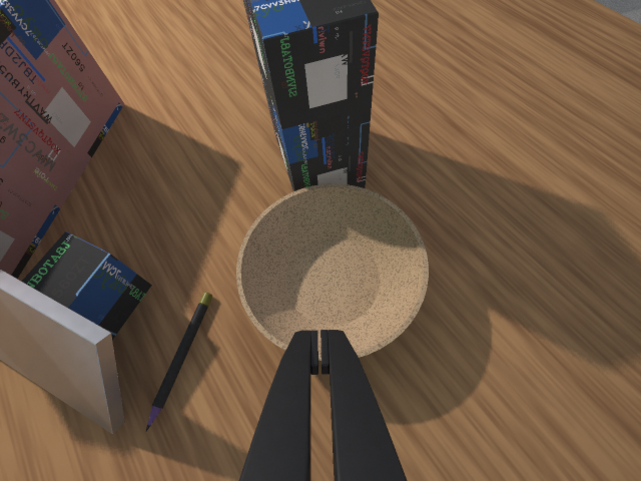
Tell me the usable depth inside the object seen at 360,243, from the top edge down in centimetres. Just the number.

4

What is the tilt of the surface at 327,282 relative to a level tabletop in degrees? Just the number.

0

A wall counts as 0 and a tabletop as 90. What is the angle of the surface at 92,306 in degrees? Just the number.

0

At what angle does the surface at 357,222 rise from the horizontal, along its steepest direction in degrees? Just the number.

44

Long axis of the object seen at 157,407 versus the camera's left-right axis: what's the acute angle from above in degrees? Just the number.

73

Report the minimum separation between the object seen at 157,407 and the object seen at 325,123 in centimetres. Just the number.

12

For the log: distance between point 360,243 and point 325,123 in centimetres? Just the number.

11

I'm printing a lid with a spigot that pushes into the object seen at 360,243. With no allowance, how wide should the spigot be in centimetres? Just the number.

15

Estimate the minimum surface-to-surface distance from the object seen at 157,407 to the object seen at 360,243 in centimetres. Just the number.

5

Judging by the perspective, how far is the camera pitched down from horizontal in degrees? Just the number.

62

